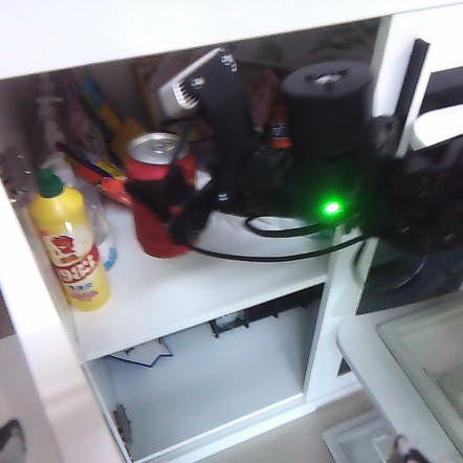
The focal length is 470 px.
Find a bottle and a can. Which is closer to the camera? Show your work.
Bottle: pixel (58, 212), depth: about 56.6 cm
Can: pixel (151, 152), depth: about 42.2 cm
Comparison: 42.2 < 56.6
Closer: can
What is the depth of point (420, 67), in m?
0.489
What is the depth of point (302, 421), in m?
1.097
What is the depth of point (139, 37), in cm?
37.8
